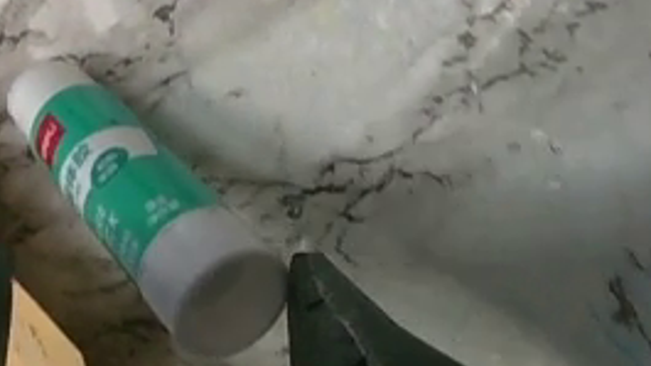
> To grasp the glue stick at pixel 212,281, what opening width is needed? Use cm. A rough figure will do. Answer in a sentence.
For the glue stick at pixel 212,281, the width is 2cm.
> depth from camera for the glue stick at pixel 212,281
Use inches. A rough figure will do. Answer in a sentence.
The range from the camera to the glue stick at pixel 212,281 is 6in.
